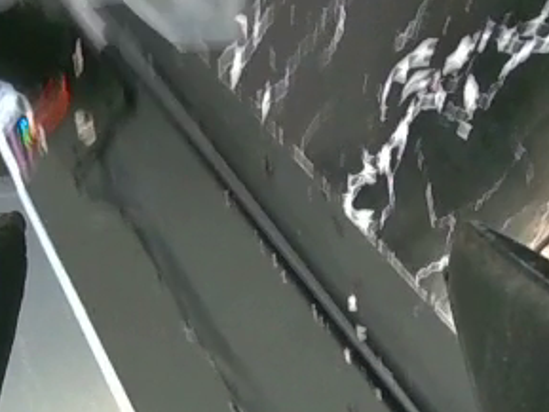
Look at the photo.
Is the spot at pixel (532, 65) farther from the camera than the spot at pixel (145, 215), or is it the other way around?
The spot at pixel (145, 215).

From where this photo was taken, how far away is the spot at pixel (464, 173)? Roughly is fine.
Approximately 13 in.

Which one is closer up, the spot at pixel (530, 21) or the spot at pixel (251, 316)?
The spot at pixel (530, 21).

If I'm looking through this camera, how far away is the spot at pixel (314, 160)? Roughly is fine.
Approximately 15 in.

